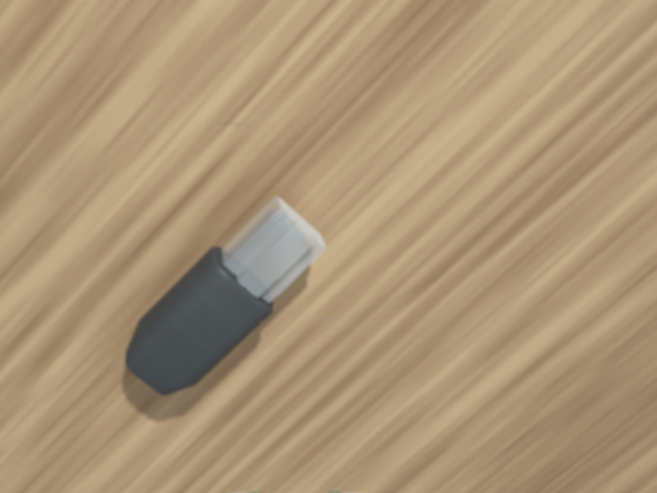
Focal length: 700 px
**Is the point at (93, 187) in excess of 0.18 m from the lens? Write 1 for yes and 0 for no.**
0

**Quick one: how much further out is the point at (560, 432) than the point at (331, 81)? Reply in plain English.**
Just about 0.041 m.

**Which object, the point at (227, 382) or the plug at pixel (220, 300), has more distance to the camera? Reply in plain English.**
The point at (227, 382) is more distant.

